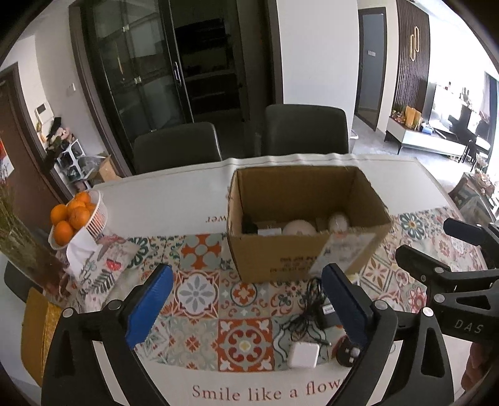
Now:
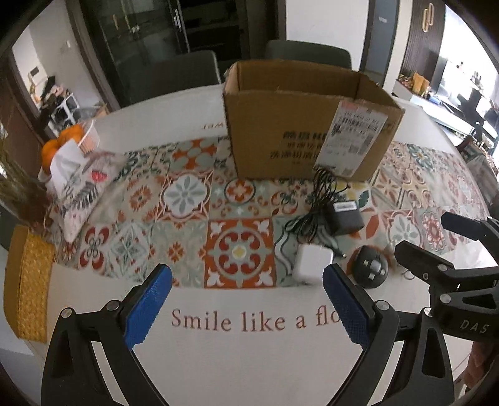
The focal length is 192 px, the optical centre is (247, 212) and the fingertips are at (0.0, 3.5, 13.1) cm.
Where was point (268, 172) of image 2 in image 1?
[267, 279]
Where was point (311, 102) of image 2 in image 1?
[304, 240]
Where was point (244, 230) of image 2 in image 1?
[248, 328]
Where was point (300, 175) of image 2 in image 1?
[295, 278]
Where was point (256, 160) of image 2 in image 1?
[257, 273]
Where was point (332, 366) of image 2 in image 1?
out of view
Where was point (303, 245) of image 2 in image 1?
[295, 343]
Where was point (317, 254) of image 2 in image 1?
[306, 349]
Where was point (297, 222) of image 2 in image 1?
[291, 322]
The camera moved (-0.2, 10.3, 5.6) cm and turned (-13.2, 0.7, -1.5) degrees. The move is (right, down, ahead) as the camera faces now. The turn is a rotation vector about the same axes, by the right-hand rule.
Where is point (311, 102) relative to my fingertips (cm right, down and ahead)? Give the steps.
Match in image 1: (304, 240)
Lens distortion: too large to triangulate
Estimated depth ≈ 18.0 cm
Right of the camera ≈ 7.2 cm
Down from the camera ≈ -12.2 cm
Offset = (right, down, depth) − fingertips = (7.2, -12.2, 18.0) − (0.0, 3.5, 13.1) = (7.2, -15.7, 4.9) cm
Would closing now pinch that exact spot? no
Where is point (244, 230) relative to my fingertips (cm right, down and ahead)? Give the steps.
Match in image 1: (248, 328)
Lens distortion: too large to triangulate
Estimated depth ≈ 27.0 cm
Right of the camera = (x − centre x) × depth / focal length = (244 − 247) × 27.0 / 192 = -0.4 cm
Down from the camera = (y − centre y) × depth / focal length = (230 − 212) × 27.0 / 192 = 2.5 cm
Offset = (right, down, depth) − fingertips = (-0.4, 2.5, 27.0) − (0.0, 3.5, 13.1) = (-0.4, -1.0, 13.9) cm
Would closing now pinch that exact spot? no
